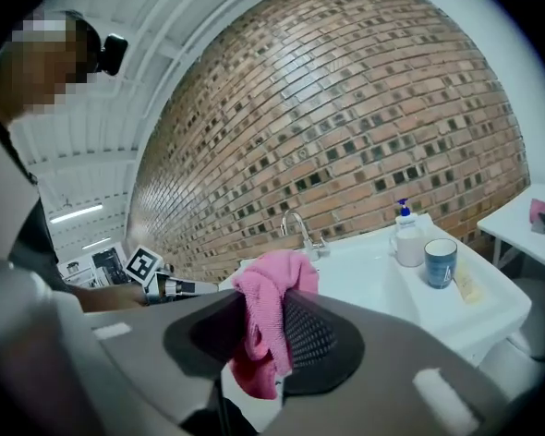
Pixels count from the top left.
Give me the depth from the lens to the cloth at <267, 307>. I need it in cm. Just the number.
9.3
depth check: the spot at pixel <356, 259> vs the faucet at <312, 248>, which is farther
faucet at <312, 248>
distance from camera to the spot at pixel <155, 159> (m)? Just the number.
1.213
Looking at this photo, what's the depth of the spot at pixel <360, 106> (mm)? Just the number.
414
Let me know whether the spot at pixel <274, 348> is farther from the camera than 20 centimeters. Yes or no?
No
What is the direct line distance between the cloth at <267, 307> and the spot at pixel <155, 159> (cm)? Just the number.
186.3
